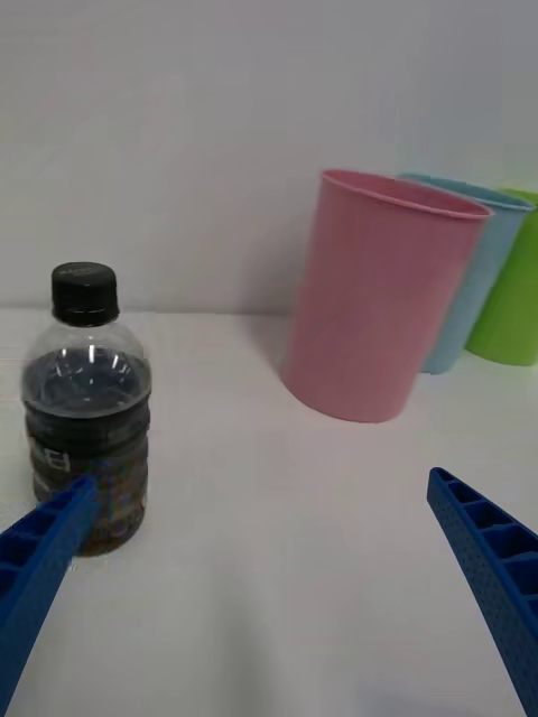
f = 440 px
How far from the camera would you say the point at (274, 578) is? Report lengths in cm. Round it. approx. 28 cm
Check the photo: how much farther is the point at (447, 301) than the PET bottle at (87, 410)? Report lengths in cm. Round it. approx. 20 cm
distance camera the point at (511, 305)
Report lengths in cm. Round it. approx. 61 cm
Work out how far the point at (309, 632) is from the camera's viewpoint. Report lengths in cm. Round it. approx. 26 cm
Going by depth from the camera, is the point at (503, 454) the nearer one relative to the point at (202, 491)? no
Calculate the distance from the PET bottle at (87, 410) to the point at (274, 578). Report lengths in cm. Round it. approx. 16 cm
